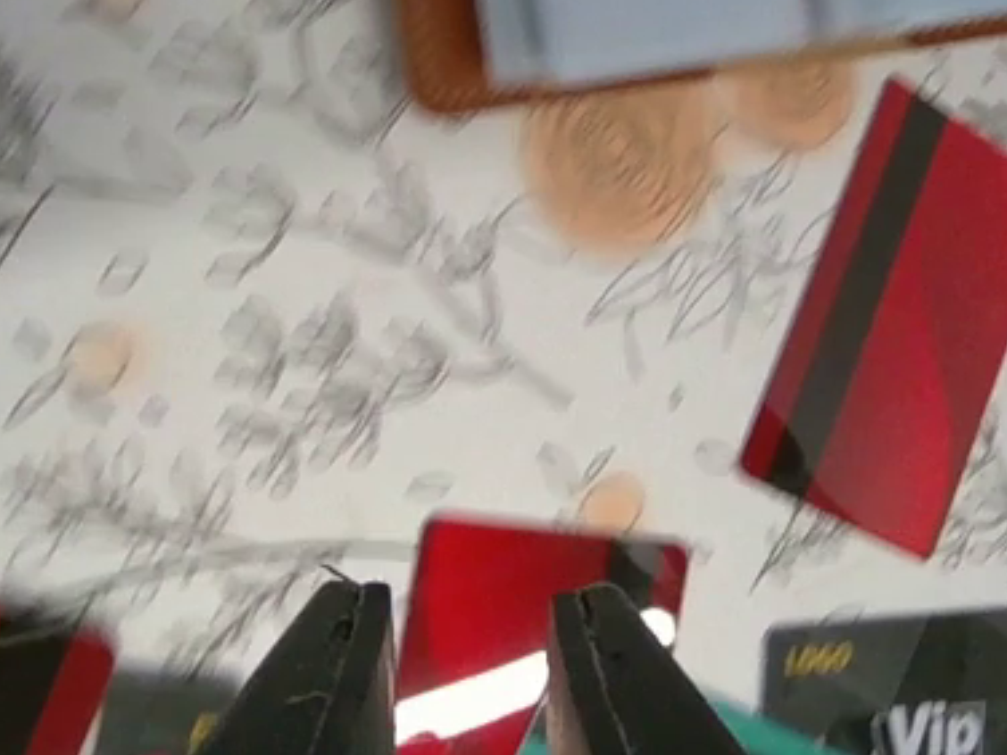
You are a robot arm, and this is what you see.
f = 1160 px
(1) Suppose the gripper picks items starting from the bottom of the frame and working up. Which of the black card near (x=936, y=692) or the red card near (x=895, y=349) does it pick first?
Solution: the black card
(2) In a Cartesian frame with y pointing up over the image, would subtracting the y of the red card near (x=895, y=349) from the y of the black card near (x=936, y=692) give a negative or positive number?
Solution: negative
